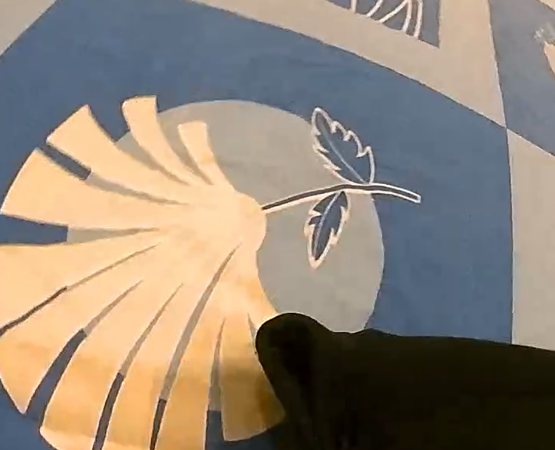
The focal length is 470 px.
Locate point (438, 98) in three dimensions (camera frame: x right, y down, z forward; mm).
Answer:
(77, -65, 219)

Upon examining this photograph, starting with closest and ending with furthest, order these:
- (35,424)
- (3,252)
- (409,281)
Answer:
(35,424)
(3,252)
(409,281)

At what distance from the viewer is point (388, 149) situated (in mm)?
188

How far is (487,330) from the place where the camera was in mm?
156

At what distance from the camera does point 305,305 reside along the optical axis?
14.2 centimetres

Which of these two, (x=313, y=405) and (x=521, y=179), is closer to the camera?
(x=313, y=405)

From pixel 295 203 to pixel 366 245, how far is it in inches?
1.11

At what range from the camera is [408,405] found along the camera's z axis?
129mm

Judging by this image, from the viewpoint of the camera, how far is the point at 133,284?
0.131 m

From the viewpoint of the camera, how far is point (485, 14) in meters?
0.298

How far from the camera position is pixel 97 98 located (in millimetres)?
163

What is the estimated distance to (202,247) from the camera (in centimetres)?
14.3

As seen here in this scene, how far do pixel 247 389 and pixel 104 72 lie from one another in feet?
0.429

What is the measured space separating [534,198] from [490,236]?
0.046 m

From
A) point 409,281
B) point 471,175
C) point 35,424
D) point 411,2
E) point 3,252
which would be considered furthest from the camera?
point 411,2

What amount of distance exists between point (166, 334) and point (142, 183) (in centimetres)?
5.1

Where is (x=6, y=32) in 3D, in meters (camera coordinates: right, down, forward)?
(-0.120, -0.091, 0.172)

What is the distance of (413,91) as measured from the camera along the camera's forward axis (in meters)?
0.214

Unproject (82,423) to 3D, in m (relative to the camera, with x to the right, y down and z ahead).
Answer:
(-0.052, 0.049, 0.107)

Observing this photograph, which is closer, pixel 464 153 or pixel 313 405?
pixel 313 405

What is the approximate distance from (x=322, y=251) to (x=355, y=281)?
1.5 cm

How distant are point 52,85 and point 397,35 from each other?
0.174m

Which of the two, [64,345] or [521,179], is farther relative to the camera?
[521,179]
